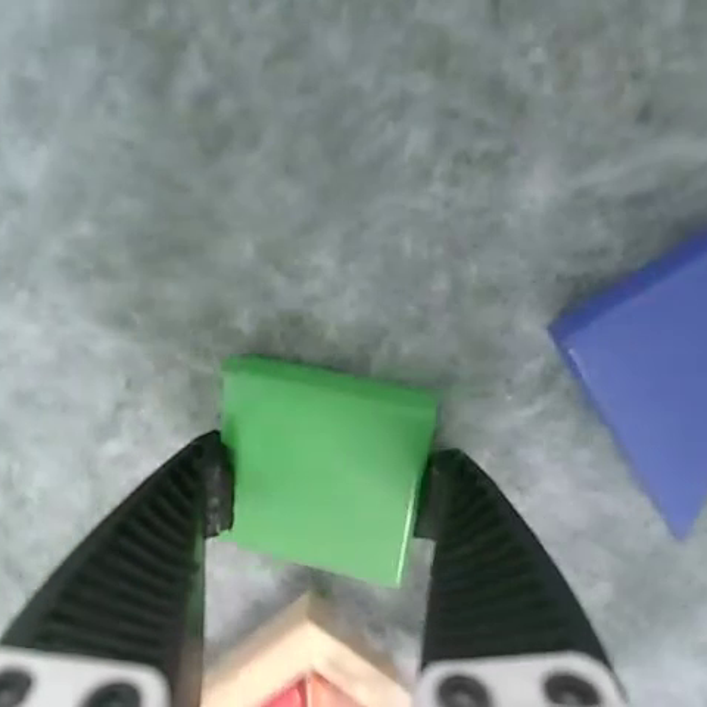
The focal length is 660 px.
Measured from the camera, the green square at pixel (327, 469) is 11 centimeters away.
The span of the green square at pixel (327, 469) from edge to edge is 3 centimeters.
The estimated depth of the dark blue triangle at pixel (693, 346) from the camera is 10 centimeters.
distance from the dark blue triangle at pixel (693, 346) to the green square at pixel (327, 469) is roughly 6 centimeters
